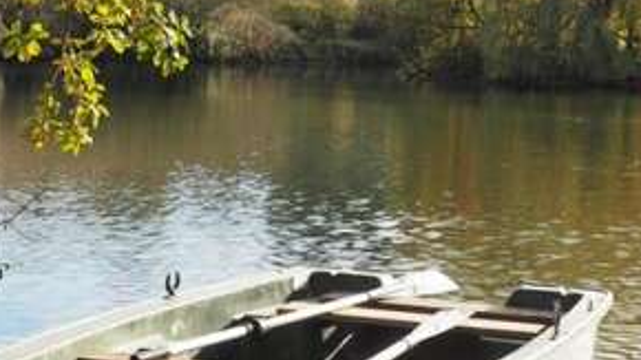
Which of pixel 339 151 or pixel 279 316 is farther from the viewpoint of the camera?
pixel 339 151

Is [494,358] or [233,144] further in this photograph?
[233,144]

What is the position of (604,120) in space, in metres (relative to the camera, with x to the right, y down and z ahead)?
(7.34, -1.54, 41.38)

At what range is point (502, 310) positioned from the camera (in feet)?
42.0

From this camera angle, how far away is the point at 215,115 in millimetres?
41711

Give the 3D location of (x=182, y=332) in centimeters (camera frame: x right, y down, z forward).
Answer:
(-102, 112, 1180)

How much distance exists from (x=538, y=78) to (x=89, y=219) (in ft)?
116

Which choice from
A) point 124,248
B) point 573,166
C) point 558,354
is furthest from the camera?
point 573,166

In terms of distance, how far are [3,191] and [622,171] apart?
38.1 ft

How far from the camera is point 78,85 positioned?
799cm

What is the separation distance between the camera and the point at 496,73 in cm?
5582

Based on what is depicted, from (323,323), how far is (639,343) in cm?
435

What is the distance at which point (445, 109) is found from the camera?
44.6 m

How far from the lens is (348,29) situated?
71933 millimetres

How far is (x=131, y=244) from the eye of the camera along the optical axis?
20.4 metres

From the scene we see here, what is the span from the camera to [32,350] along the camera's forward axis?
32.6ft

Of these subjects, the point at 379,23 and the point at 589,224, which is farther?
the point at 379,23

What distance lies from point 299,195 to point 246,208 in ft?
6.34

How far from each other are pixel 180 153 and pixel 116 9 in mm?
24150

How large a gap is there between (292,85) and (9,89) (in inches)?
399

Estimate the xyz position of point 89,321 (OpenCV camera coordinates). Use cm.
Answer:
(-156, 95, 1079)

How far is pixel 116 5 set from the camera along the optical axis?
7.65 metres

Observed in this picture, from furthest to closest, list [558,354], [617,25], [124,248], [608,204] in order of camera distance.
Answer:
[617,25]
[608,204]
[124,248]
[558,354]
